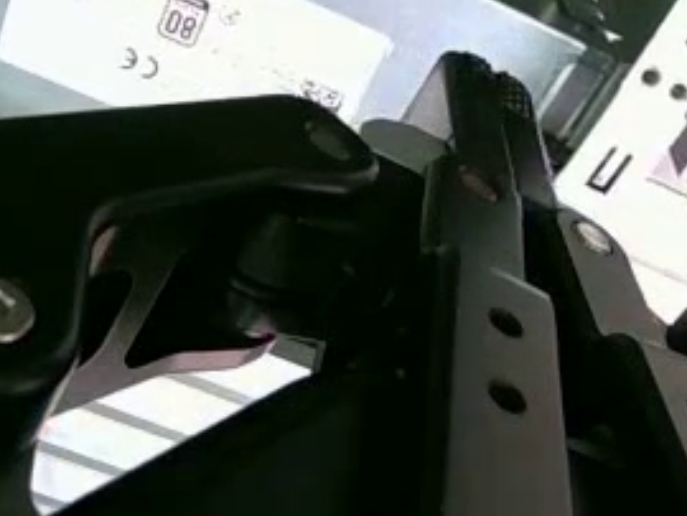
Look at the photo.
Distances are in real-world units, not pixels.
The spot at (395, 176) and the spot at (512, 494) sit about 57 mm from each other.
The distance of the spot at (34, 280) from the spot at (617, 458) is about 54 mm.
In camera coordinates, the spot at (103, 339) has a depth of 98 mm.
